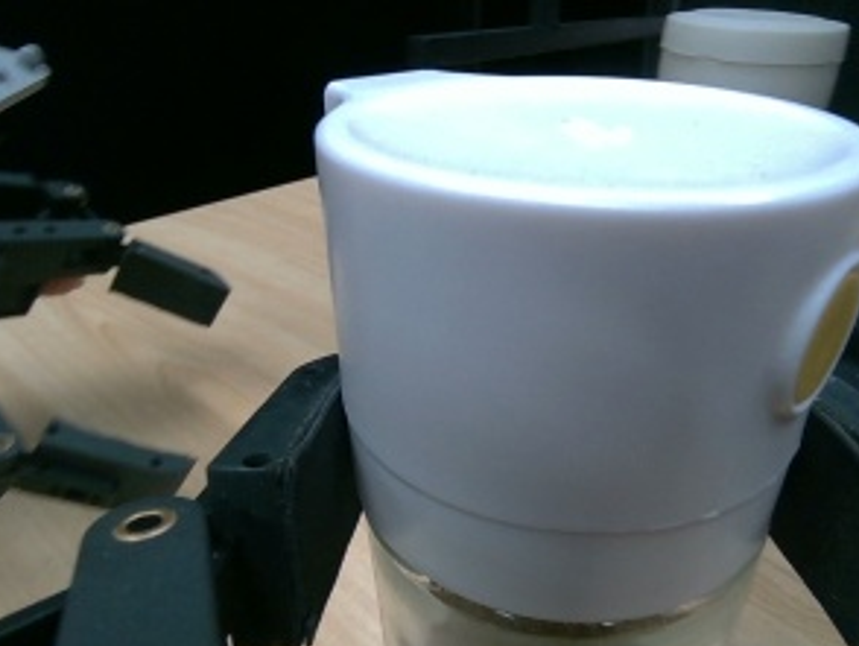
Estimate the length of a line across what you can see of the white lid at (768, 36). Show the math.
Real size: about 5.5 cm
Endpoints: (664, 36), (848, 36)
Size in the image = 848 - 664 = 184 px
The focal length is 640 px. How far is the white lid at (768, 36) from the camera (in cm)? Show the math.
Depth = focal length * real size / size in the image = 640 * 5.5 / 184 = 19.1 cm
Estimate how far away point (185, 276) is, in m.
0.251
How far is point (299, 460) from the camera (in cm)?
6.8
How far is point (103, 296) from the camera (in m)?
0.353
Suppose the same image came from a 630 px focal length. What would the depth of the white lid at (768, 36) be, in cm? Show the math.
Depth = focal length * real size / size in the image = 630 * 5.5 / 184 = 18.8 cm
